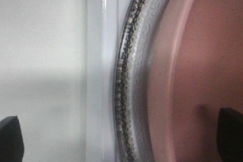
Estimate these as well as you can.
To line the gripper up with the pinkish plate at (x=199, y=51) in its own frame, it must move 1.1 inches up.
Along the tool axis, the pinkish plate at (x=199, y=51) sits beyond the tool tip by 1.3 inches.
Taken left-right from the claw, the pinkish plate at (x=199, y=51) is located 1.8 inches to the right.
